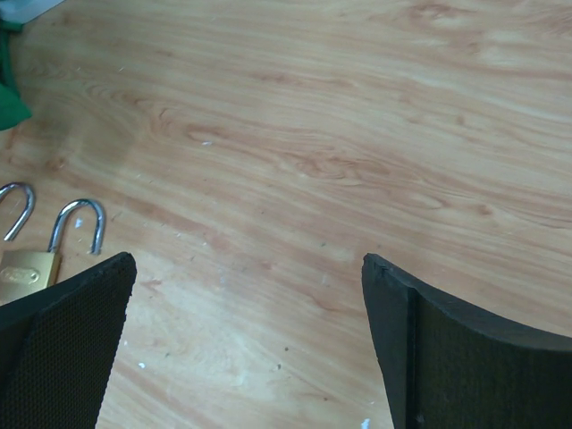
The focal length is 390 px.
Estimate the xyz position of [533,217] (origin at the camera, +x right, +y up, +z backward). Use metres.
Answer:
(0.190, -0.002, -0.305)

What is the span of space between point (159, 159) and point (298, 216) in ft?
0.53

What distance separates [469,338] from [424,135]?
0.30 m

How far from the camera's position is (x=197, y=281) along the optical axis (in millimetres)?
344

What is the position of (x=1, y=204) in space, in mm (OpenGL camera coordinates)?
(-328, 12, -421)

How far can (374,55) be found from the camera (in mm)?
379

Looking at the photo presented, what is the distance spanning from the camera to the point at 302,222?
341 mm

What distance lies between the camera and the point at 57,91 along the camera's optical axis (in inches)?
18.00

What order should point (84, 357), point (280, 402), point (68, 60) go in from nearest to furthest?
1. point (84, 357)
2. point (280, 402)
3. point (68, 60)

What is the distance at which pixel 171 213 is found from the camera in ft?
1.22

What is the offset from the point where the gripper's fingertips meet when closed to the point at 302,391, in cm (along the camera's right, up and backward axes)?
(2.7, -11.8, -15.0)

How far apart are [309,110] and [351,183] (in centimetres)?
8.8

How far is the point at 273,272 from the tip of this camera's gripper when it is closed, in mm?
187

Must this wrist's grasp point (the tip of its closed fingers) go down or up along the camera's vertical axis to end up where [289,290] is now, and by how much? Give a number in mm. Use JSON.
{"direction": "down", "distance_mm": 46}

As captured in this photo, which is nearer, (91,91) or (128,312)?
(128,312)

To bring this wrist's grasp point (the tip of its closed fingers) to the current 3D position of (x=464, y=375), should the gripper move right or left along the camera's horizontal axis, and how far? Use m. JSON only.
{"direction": "right", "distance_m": 0.049}

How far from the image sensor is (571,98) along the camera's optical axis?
1.075ft

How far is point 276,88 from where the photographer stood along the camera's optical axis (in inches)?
15.38

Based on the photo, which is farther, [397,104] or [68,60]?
[68,60]

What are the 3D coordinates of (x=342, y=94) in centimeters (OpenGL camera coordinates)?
(5.4, 11.6, -37.3)

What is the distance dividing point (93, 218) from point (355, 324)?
0.28m

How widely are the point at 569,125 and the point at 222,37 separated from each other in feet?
1.13

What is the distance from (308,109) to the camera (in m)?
0.38

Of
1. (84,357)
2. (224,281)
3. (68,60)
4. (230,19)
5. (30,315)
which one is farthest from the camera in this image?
(68,60)

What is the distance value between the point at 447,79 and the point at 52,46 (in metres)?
0.48

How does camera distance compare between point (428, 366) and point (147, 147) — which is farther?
point (147, 147)

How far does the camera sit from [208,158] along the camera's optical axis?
0.38m
